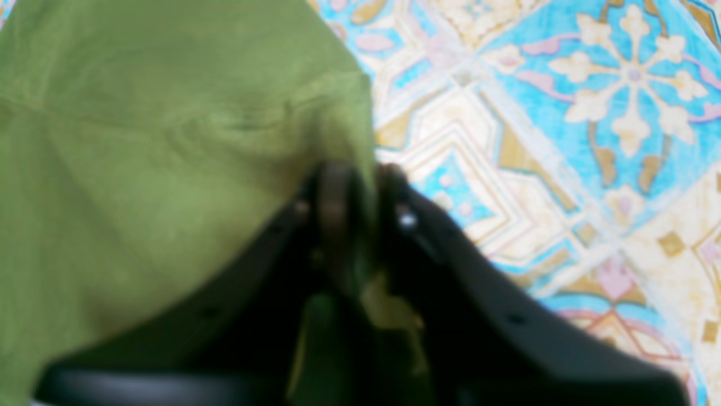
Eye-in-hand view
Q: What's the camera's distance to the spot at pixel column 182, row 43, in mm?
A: About 133 millimetres
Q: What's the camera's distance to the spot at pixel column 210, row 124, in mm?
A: About 124 millimetres
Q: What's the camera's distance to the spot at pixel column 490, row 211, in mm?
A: About 112 millimetres
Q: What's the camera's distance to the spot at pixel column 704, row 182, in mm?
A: About 106 millimetres
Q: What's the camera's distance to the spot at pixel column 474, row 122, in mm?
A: About 120 millimetres
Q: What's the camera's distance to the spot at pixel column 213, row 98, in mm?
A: About 127 millimetres
